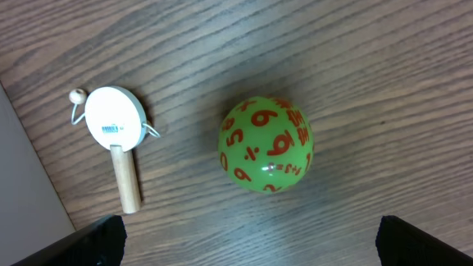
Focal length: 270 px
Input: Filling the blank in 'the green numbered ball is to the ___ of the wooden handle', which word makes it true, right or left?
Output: Right.
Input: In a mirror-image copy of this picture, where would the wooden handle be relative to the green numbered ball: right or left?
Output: Right.
